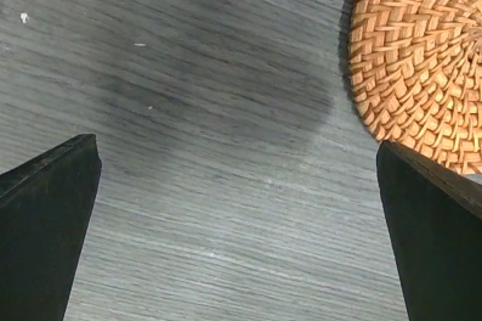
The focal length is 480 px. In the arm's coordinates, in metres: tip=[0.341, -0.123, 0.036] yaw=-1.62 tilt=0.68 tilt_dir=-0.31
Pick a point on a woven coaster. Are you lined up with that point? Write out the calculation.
Woven coaster: pixel (480, 37)
Spot straight below the gripper: (225, 126)
Gap right in the picture: about 0.092 m
Gap up in the picture: about 0.033 m
Picture right, in the arm's axes = (cos(yaw), sin(yaw)) = (cos(-1.62), sin(-1.62)) = (-0.049, -0.999)
Picture up, in the arm's axes = (-sin(yaw), cos(yaw)) = (0.999, -0.049)
Move = gap right * picture right + gap up * picture up = 0.092 * (-0.049, -0.999) + 0.033 * (0.999, -0.049) = (0.028, -0.094) m
Goal = tip + move = (0.341, -0.123) + (0.028, -0.094) = (0.369, -0.217) m
Length of the move = sqrt(0.028^2 + (-0.094)^2) = 0.098 m
Lined up (within 0.02 m)? 0.098 >= 0.02, so no
